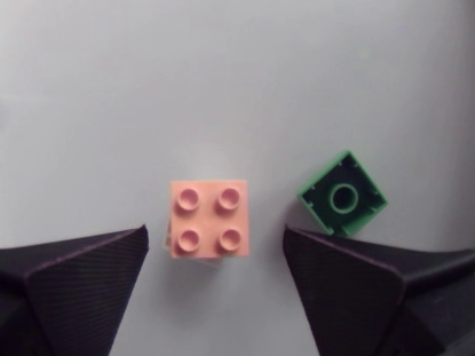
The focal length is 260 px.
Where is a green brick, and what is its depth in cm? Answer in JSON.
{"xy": [343, 199], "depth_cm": 10.8}
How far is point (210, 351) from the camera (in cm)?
14.5
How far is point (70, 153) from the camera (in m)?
0.173
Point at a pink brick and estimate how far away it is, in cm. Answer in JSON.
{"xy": [207, 218], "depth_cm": 10.1}
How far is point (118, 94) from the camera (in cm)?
16.0
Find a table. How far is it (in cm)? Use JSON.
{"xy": [202, 72], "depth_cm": 14.4}
